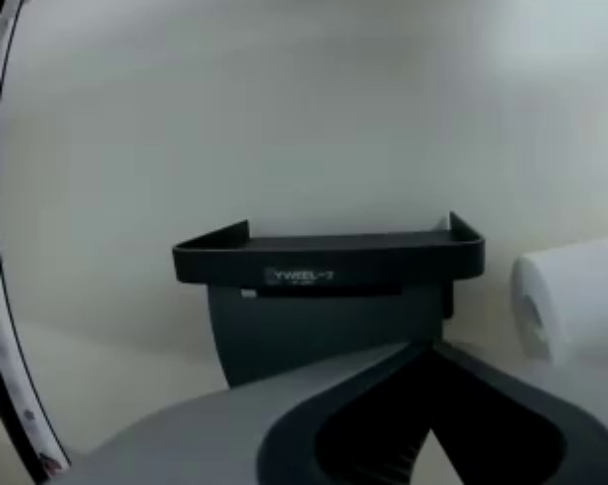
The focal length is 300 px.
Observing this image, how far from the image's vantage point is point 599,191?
17.7 centimetres

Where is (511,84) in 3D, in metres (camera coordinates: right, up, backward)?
(0.169, 0.137, -0.188)

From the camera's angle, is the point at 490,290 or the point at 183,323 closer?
the point at 490,290

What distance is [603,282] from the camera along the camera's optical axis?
10.8cm

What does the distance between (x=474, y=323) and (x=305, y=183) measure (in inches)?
7.66

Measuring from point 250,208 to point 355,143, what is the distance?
0.107 metres

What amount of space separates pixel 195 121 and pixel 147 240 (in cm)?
12.6

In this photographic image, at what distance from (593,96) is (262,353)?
1.113 ft

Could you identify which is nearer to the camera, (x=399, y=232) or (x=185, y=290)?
(x=399, y=232)

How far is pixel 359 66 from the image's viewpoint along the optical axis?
0.226m

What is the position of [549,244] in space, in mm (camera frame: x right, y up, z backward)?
(210, -8, -202)

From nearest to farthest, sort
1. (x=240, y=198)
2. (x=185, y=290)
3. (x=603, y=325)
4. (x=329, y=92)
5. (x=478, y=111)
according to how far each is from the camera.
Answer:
1. (x=603, y=325)
2. (x=478, y=111)
3. (x=329, y=92)
4. (x=240, y=198)
5. (x=185, y=290)

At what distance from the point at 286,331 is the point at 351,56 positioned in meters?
0.219

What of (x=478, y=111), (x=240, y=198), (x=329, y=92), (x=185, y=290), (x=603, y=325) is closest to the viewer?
(x=603, y=325)

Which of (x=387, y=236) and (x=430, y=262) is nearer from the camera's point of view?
(x=430, y=262)

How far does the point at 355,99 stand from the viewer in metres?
0.232

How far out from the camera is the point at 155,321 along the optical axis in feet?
1.093

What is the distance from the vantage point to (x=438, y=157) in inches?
8.62

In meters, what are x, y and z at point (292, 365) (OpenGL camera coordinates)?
(-0.009, -0.068, -0.170)

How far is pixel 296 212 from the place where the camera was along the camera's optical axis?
0.858 feet

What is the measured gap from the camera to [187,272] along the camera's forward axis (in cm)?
17.7

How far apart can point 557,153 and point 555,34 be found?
0.394ft

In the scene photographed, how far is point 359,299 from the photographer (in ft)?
0.495
